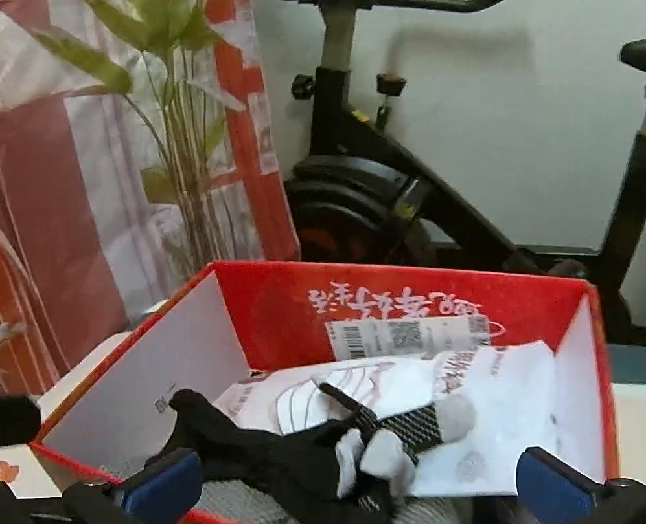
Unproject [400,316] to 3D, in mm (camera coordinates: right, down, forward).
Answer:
(56, 39, 351)

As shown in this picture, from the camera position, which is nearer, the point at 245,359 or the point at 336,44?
the point at 245,359

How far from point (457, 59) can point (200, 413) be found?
97.8cm

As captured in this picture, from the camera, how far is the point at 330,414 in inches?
11.41

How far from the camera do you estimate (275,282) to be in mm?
384

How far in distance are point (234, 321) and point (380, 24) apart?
896 millimetres

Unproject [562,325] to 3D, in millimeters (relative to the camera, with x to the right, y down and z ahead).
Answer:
(164, 40, 302)

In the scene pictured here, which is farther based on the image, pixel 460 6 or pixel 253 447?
pixel 460 6

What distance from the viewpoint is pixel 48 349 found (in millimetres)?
491

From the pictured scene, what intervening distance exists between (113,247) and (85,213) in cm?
6.2

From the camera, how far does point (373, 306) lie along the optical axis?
35.7 cm

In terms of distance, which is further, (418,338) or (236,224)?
(236,224)

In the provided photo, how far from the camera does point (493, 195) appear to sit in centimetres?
107.2

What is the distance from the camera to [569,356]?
0.890 ft

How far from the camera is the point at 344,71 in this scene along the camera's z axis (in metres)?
0.84

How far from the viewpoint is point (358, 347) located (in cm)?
37.7

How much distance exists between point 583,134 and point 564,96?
92mm
